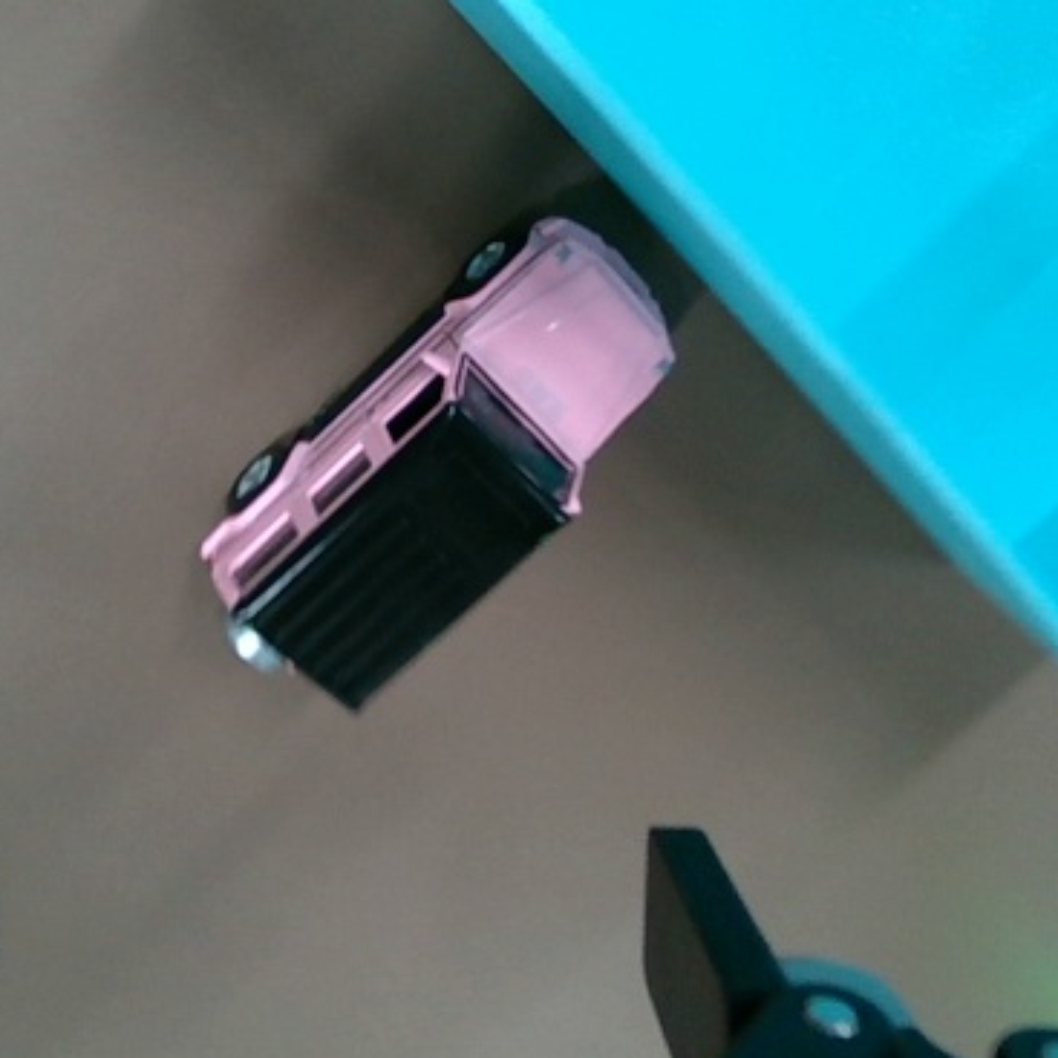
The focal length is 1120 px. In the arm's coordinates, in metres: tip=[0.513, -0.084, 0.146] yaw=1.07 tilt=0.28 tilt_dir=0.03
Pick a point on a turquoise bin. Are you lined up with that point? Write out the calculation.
Turquoise bin: at (935, 36)
Where the gripper would land: (288, 555)
Error right in the image ≈ 0.178 m
Error up in the image ≈ 0.111 m
Image right, in the arm's axes = (cos(yaw), sin(yaw)) = (cos(1.07), sin(1.07)) = (0.480, 0.877)
Image up, in the arm's axes = (-sin(yaw), cos(yaw)) = (-0.877, 0.480)
Move = error right * image right + error up * image up = 0.178 * (0.480, 0.877) + 0.111 * (-0.877, 0.480) = (-0.012, 0.209) m
New position = tip + move = (0.513, -0.084) + (-0.012, 0.209) = (0.501, 0.125) m
Distance to move = sqrt((-0.012)^2 + 0.209^2) = 0.209 m
Lined up (within 0.02 m)? 0.209 >= 0.02, so no
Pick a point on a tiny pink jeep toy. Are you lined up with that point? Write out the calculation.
Tiny pink jeep toy: at (367, 531)
Where the gripper would land: (288, 555)
Error right in the image ≈ 0.018 m
Error up in the image ≈ 0.006 m
Image right, in the arm's axes = (cos(yaw), sin(yaw)) = (cos(1.07), sin(1.07)) = (0.480, 0.877)
Image up, in the arm's axes = (-sin(yaw), cos(yaw)) = (-0.877, 0.480)
Move = error right * image right + error up * image up = 0.018 * (0.480, 0.877) + 0.006 * (-0.877, 0.480) = (0.003, 0.019) m
New position = tip + move = (0.513, -0.084) + (0.003, 0.019) = (0.516, -0.065) m
Distance to move = sqrt(0.003^2 + 0.019^2) = 0.019 m
Lined up (within 0.02 m)? 0.019 < 0.02, so yes
